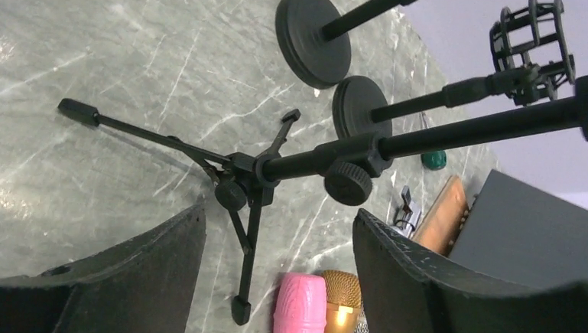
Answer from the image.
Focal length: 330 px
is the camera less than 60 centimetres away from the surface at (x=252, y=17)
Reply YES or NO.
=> YES
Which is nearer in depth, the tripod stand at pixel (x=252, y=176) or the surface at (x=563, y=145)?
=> I'd say the tripod stand at pixel (x=252, y=176).
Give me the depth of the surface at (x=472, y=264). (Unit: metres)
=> The surface at (x=472, y=264) sits about 0.467 metres away.
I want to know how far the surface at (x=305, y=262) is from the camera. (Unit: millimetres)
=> 327 millimetres or so.
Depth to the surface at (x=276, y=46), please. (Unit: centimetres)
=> The depth is 33.9 centimetres.
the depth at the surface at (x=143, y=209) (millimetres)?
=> About 228 millimetres from the camera.
